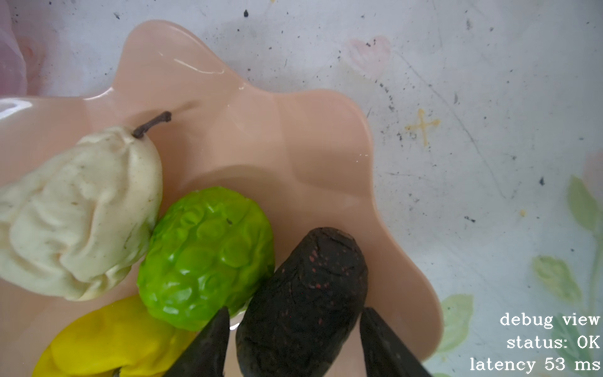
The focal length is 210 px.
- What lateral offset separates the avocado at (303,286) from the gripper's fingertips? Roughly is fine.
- right by 5mm
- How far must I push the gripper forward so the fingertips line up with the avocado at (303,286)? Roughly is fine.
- 6mm
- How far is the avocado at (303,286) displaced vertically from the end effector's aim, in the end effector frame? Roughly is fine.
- up by 13mm
